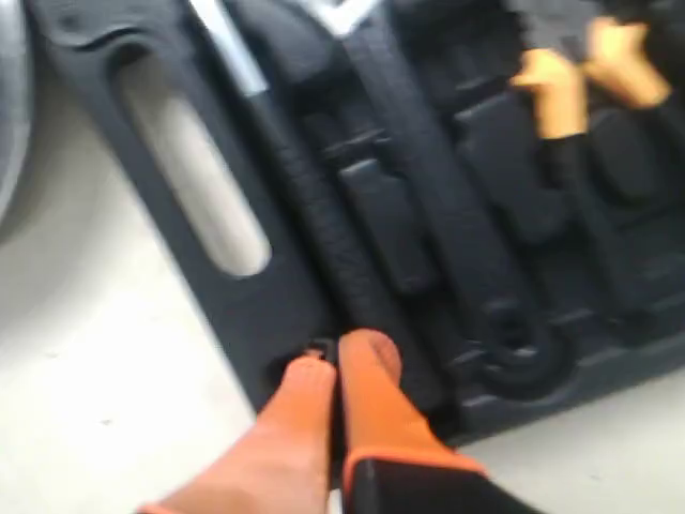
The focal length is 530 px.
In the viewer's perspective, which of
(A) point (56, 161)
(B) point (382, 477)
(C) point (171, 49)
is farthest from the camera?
(A) point (56, 161)

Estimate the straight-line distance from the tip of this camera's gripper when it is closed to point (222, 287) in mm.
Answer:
83

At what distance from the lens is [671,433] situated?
0.205 m

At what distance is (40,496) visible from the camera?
0.795 feet

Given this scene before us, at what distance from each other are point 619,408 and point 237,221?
0.550 ft

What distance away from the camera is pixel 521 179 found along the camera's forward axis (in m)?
0.185

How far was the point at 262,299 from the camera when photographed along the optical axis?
0.187m

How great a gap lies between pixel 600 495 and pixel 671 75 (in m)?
0.158

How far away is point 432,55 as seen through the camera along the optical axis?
7.39 inches

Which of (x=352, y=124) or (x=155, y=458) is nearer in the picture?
(x=352, y=124)

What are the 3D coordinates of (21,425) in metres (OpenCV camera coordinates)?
(-0.144, 0.086, 0.240)

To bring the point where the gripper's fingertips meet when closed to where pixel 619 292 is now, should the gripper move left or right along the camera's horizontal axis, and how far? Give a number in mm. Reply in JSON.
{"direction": "right", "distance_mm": 94}

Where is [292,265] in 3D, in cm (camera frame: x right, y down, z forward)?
(-1.7, 1.1, 18.6)

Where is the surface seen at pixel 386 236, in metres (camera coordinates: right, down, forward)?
(0.016, 0.000, 0.186)

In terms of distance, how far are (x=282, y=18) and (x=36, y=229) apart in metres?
0.140

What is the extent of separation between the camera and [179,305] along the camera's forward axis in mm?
230

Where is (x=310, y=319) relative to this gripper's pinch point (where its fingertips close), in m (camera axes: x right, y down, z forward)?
(-0.010, -0.002, 0.065)

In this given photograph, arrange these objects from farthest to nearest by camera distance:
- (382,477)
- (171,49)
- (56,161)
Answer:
(56,161), (171,49), (382,477)

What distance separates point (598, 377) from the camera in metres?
0.178

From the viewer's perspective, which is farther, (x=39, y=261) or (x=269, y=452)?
(x=39, y=261)

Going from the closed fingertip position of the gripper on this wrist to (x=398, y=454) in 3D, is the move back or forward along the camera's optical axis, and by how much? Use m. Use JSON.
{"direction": "back", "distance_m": 0.048}

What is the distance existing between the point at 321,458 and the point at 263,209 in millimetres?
123

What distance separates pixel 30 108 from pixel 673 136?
240mm

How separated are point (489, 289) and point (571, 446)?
8.1 cm

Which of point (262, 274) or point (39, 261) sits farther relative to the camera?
point (39, 261)

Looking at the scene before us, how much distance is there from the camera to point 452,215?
184mm

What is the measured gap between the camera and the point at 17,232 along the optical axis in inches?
9.10
